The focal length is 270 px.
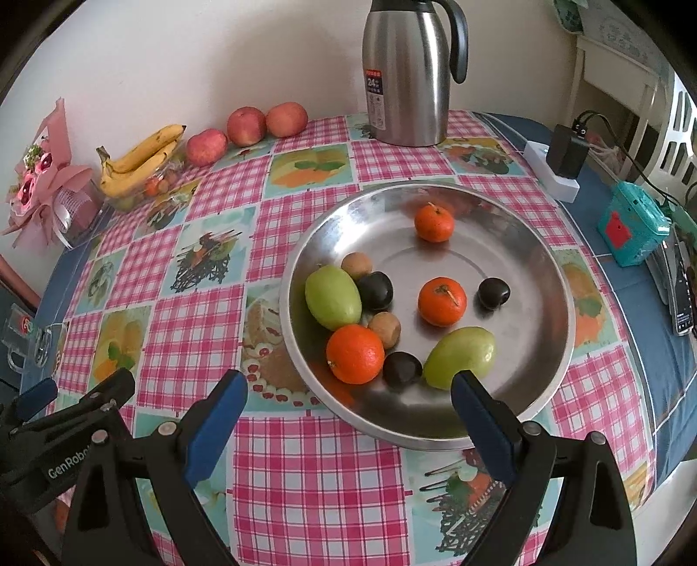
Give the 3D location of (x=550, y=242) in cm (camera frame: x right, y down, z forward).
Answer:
(22.0, -6.2, 22.4)

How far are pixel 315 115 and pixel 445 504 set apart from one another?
582 millimetres

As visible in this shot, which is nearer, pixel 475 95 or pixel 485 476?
pixel 485 476

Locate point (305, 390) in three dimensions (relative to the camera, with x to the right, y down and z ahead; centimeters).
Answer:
(-3.1, 6.7, 18.6)

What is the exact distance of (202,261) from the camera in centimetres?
27.0

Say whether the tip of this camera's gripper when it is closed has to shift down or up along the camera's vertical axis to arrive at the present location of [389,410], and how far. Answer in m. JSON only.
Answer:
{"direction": "down", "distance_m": 0.037}

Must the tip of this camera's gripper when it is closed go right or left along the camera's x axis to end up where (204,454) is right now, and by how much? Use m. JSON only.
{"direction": "left", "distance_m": 0.047}

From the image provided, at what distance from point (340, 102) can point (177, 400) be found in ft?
1.73

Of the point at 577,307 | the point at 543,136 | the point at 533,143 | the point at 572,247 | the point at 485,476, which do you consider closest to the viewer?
the point at 485,476

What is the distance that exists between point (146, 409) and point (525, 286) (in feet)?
1.21

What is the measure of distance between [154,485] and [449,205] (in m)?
0.28

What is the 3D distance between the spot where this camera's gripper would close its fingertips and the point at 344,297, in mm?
68

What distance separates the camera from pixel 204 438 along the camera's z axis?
6.8cm

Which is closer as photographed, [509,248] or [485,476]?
[485,476]

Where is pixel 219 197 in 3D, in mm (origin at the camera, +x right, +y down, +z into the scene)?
(-180, -143, 325)

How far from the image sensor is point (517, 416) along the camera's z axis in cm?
12.7

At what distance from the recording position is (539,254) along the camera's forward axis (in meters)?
0.19

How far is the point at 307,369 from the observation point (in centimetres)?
16.0

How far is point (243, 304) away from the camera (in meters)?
0.23

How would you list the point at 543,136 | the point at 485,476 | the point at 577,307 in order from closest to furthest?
the point at 485,476 < the point at 577,307 < the point at 543,136

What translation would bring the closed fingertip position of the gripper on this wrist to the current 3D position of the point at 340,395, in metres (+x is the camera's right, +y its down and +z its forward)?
(-0.005, 0.022, 0.028)

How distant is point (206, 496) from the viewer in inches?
5.65

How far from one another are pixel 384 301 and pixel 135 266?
13.65 inches

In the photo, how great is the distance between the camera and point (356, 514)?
5.24 inches

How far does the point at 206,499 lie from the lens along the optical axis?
14.2cm

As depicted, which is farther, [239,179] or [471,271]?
[239,179]

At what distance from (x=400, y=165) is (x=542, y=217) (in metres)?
0.19
